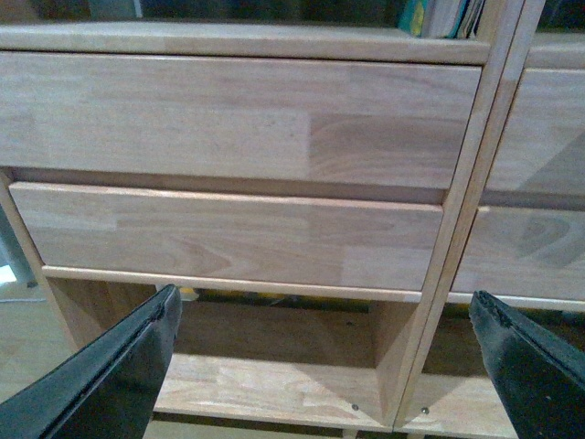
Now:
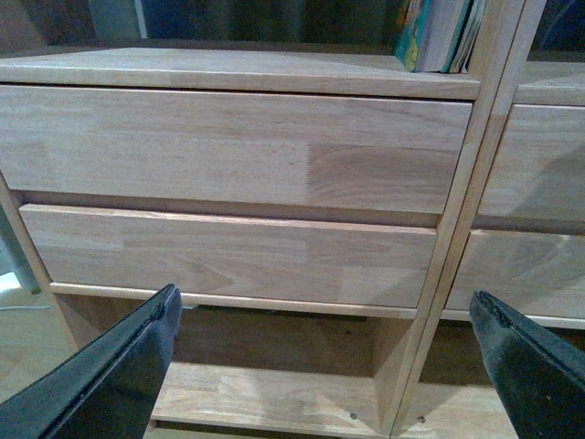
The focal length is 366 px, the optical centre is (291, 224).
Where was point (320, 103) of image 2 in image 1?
[321, 69]
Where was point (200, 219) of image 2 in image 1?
[197, 196]
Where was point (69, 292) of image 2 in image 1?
[61, 276]
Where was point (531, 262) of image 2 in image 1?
[541, 241]
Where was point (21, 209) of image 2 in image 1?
[11, 187]
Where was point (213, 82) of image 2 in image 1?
[209, 47]
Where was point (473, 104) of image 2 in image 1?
[482, 69]
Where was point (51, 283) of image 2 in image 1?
[43, 266]
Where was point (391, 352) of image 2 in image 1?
[394, 340]
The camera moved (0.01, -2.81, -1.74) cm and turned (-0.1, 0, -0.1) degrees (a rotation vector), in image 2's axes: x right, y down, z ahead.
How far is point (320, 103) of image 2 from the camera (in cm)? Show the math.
Match in image 1: (321, 69)
Lens distortion: small
Corrected for the turn = (321, 69) rotated by (0.1, 0, 0.1) degrees = (321, 68)
Disparity in y = 68 − 103 = -35 px
Pixels from centre = 68 − 224 = -156 px
Depth = (focal length × move down − pixels from centre × move ahead) ÷ disparity = (366 × (-2.81) − (-156) × (-1.74)) ÷ (-35) = (-1028.46 − 271.44) ÷ (-35) = -1299.9 ÷ (-35) = 37.1 cm
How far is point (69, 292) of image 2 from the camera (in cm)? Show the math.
Match in image 1: (61, 276)
Lens distortion: small
Corrected for the turn = (61, 276) rotated by (0.1, 0, 0.1) degrees = (61, 275)
Disparity in y = 275 − 292 = -17 px
Pixels from centre = 275 − 224 = 51 px
Depth = (focal length × move down − pixels from centre × move ahead) ÷ disparity = (366 × (-2.81) − 51 × (-1.74)) ÷ (-17) = (-1028.46 − (-88.74)) ÷ (-17) = -939.72 ÷ (-17) = 55.3 cm
